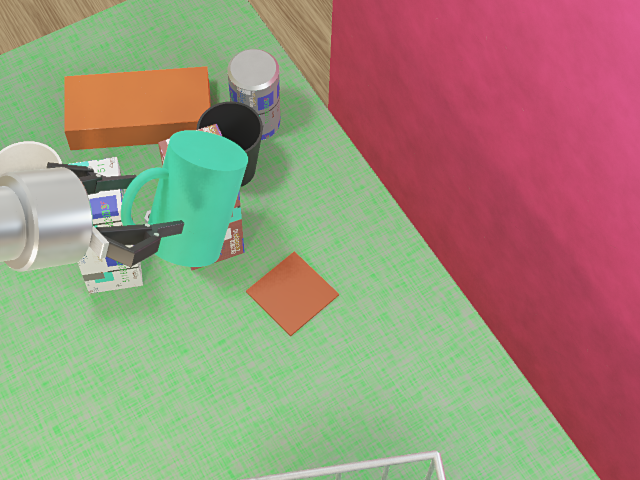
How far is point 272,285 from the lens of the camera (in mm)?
1401

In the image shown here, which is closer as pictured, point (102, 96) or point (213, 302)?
point (213, 302)

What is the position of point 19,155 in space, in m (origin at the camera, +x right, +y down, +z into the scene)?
(-0.372, -0.105, 1.382)

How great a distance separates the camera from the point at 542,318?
5.778ft

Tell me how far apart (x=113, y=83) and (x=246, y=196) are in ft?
0.778

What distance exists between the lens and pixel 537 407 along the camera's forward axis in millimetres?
1335

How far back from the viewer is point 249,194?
4.823 feet

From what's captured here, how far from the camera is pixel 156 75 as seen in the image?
1503 millimetres

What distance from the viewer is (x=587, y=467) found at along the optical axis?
4.267 ft

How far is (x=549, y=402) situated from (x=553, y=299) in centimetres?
27.5

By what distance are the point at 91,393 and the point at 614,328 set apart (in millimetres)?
725

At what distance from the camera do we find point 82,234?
93.5 cm

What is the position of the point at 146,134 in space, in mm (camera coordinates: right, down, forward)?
(-230, -140, 1483)

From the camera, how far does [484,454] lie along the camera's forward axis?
1.306 m

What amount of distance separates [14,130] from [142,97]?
7.25 inches

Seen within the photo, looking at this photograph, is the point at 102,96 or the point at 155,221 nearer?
the point at 155,221

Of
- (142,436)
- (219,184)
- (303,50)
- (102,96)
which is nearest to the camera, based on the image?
(219,184)
